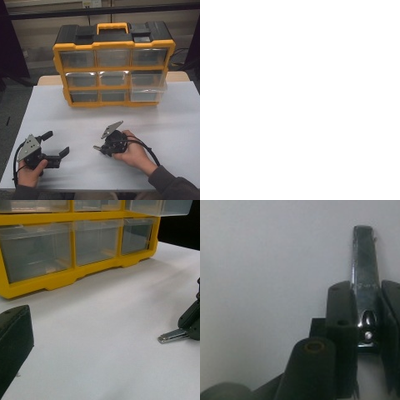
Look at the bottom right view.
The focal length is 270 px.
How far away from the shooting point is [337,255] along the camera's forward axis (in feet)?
0.394

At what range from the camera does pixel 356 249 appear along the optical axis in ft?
0.348

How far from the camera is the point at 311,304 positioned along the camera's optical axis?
11.5 centimetres

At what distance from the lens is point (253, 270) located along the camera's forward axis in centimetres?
12.6

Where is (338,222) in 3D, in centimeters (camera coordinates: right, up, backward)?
(1.8, 3.6, -12.5)

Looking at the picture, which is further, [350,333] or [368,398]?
[368,398]

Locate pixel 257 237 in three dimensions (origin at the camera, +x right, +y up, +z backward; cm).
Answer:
(-1.9, 3.0, -13.1)

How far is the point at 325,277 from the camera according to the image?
0.118 m

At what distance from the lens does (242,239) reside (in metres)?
0.133

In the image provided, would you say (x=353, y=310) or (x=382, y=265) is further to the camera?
(x=382, y=265)

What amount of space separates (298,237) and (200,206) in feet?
0.182

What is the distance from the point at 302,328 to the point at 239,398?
5.4 centimetres

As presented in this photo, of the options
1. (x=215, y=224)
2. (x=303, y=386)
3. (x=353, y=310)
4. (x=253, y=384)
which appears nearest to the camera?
(x=303, y=386)

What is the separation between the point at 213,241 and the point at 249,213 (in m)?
0.022

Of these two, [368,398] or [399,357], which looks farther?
[368,398]

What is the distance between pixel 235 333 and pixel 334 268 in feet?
0.164

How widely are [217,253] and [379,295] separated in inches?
3.20

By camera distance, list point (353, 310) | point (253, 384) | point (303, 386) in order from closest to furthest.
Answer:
point (303, 386)
point (353, 310)
point (253, 384)

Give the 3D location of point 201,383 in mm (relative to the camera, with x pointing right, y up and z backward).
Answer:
(-38, -33, -116)

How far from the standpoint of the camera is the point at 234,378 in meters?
0.113

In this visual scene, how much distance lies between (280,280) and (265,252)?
0.016 metres

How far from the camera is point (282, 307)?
0.118 m

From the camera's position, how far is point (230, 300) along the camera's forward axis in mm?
124
